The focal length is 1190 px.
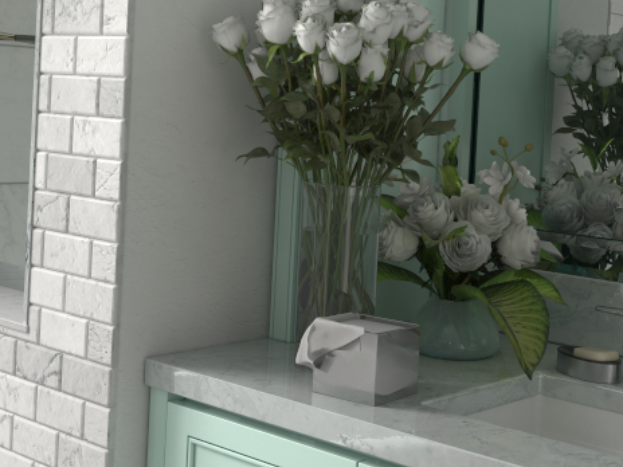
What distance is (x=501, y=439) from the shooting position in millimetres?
1631

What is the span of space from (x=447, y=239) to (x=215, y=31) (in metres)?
0.52

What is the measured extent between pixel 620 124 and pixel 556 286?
33cm

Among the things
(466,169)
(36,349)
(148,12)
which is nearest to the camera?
(148,12)

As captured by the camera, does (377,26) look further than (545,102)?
No

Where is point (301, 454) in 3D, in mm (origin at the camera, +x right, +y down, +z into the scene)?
(-15, 320, 1775)

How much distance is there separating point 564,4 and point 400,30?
54 cm

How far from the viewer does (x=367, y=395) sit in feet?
5.80

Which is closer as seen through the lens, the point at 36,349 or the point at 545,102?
the point at 36,349

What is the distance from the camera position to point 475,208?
2078 millimetres

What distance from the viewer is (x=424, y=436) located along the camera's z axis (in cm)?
162

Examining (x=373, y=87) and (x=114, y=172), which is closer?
(x=373, y=87)

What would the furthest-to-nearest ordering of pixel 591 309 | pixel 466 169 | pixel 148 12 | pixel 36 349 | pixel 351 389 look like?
1. pixel 466 169
2. pixel 591 309
3. pixel 36 349
4. pixel 148 12
5. pixel 351 389

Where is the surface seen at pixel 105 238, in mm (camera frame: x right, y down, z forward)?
(-335, 7, 1937)

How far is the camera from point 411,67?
6.26 ft

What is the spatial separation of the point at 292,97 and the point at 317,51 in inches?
4.2

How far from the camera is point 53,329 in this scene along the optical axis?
2043 mm

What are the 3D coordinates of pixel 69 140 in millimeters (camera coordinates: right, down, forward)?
(-408, -157, 1992)

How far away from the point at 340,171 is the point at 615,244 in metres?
0.60

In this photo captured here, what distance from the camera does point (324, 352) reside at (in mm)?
1802

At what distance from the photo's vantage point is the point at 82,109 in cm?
196

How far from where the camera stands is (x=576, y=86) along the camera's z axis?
2.24 meters

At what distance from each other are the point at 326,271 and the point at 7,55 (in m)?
0.92
